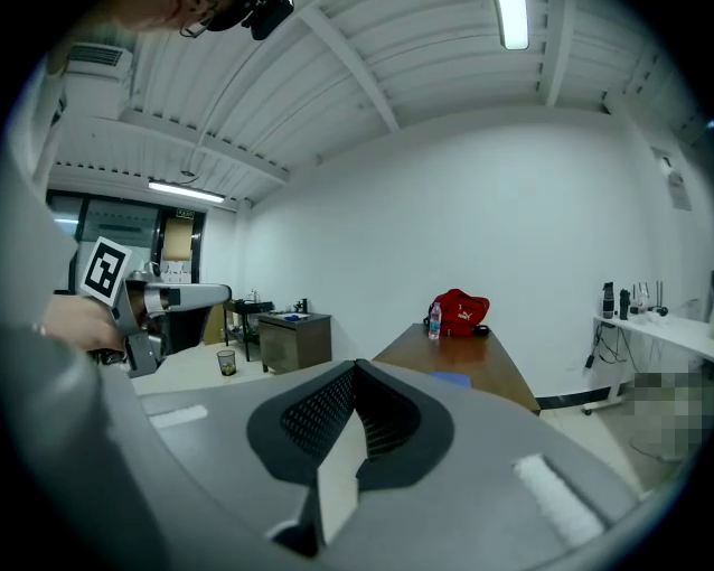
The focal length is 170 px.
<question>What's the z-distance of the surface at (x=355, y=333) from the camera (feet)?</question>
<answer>5 ft</answer>
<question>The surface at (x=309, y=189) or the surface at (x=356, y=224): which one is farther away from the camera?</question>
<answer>The surface at (x=309, y=189)</answer>
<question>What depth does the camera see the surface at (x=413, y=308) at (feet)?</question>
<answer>4 ft</answer>
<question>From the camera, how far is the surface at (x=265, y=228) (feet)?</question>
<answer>8 ft</answer>
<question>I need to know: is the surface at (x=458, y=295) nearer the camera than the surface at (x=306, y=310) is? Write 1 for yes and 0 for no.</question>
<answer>1</answer>
